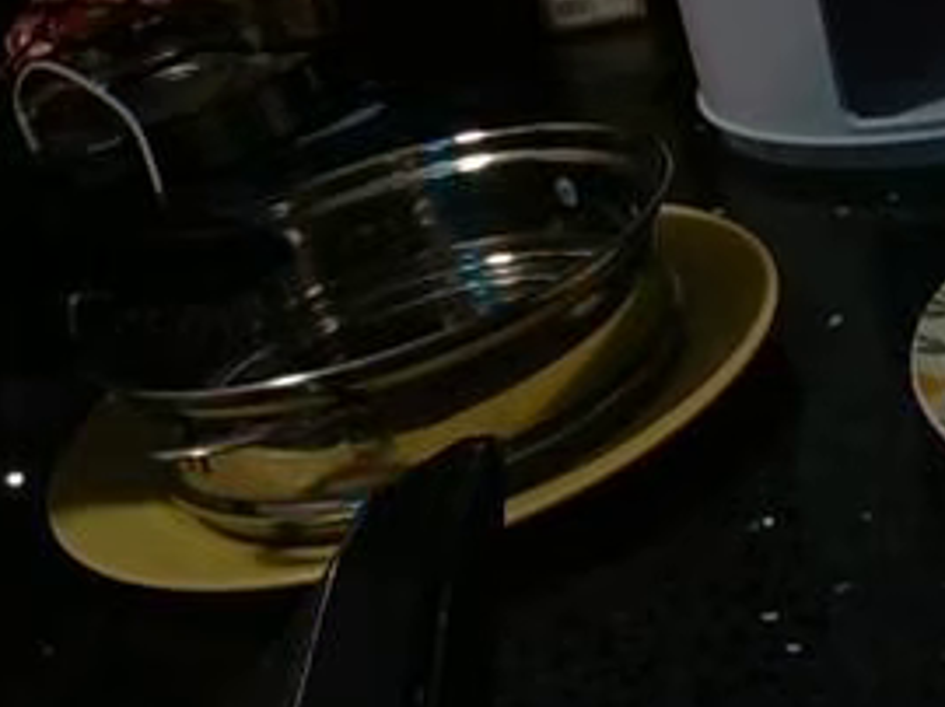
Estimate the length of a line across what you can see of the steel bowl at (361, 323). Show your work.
True size ≈ 14.2 cm
Edges: (125, 397), (653, 233)
Size in the image = √((653 - 125)² + (397 - 233)²) = 553 px
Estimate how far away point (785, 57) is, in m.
0.510
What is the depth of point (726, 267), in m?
0.420
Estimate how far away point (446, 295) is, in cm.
42.6
